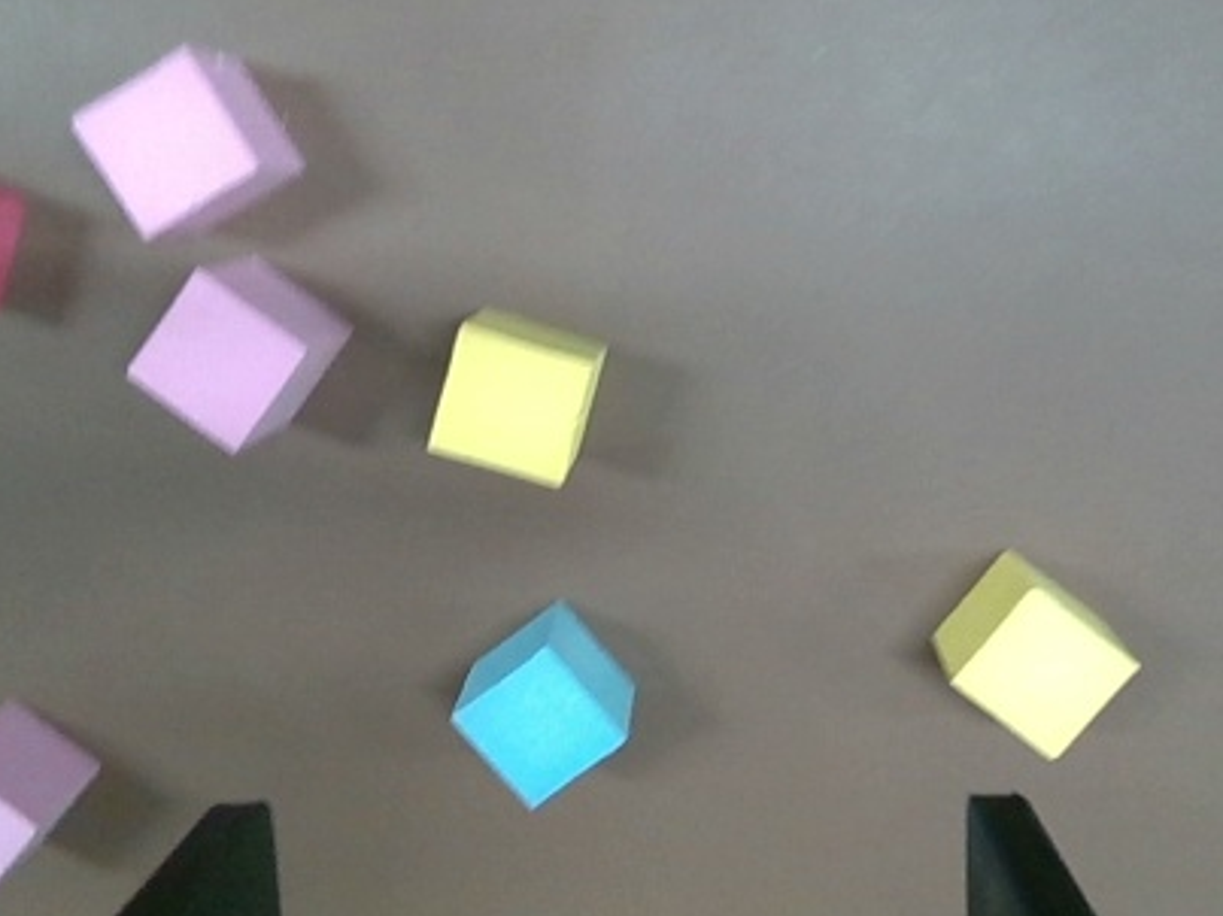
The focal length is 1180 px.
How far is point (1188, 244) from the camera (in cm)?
55.5
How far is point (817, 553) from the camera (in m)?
0.588
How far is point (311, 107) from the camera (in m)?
0.558
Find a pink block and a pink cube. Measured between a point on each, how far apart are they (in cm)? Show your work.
Pink block: pixel (247, 344), depth ≈ 51.2 cm
Pink cube: pixel (186, 141), depth ≈ 50.4 cm
Offset in the image plane ≈ 9.1 cm
Depth offset = 51.2 − 50.4 = 0.8 cm
Total distance = √(offset in the image plane² + depth offset²) = √(9.1² + 0.8²) = 9.1 cm
